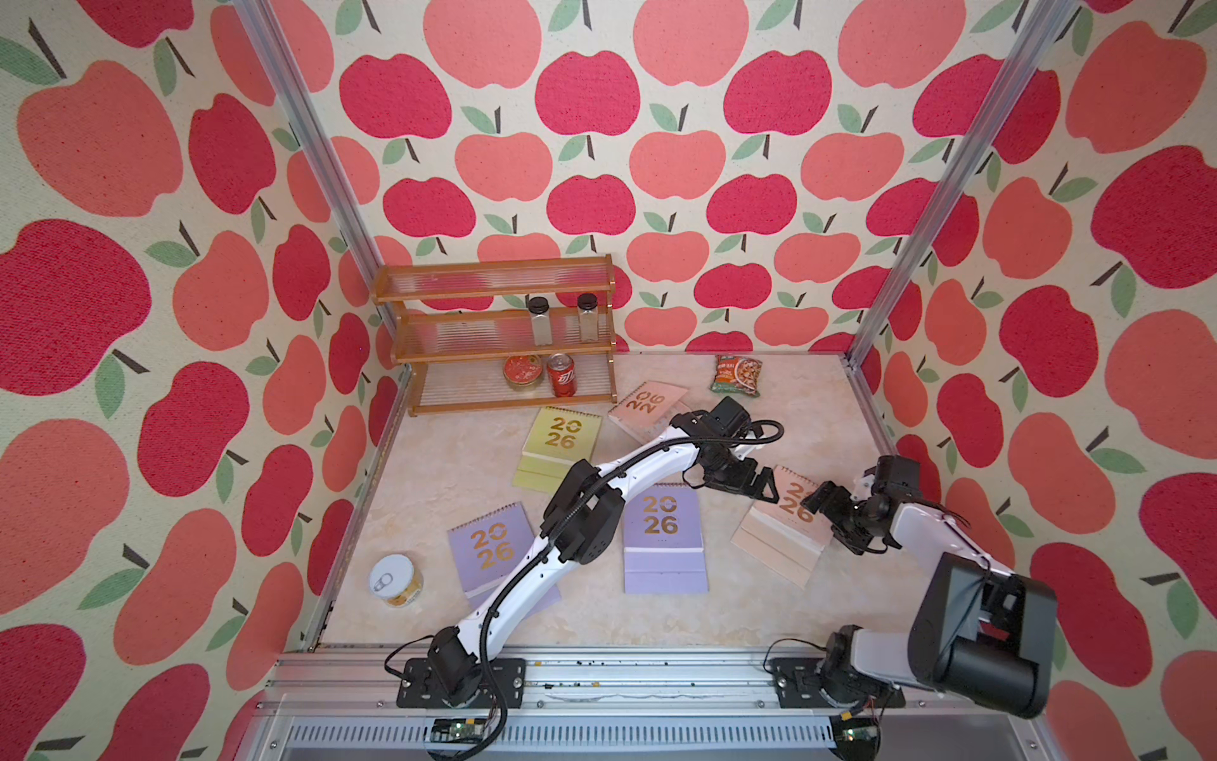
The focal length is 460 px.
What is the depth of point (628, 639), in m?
0.798
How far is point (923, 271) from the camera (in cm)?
100.5
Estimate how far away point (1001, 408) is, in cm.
80.0
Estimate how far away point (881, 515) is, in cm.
66.8
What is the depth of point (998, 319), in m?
0.807
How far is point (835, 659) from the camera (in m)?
0.682
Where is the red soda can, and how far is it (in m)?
(561, 364), 1.047 m
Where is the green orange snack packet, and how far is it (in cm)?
(731, 374), 115.9 cm
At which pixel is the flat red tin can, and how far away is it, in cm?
(522, 371), 112.8 cm
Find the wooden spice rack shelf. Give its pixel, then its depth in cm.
(526, 333), 100.8 cm
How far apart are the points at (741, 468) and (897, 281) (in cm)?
61.1
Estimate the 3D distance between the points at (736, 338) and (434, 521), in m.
0.853
